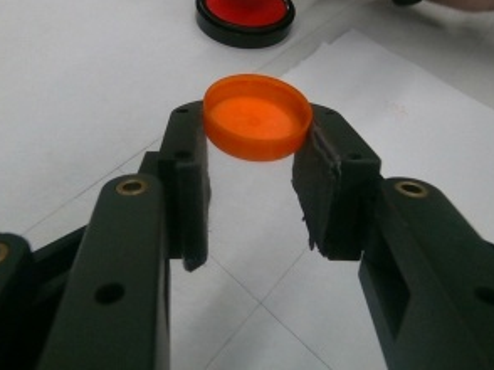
How far does the camera sit from the flat orange cap @ <257, 118> in mm?
111
How wide is the flat orange cap @ <257, 118> where the fingers would close on it in mm?
32
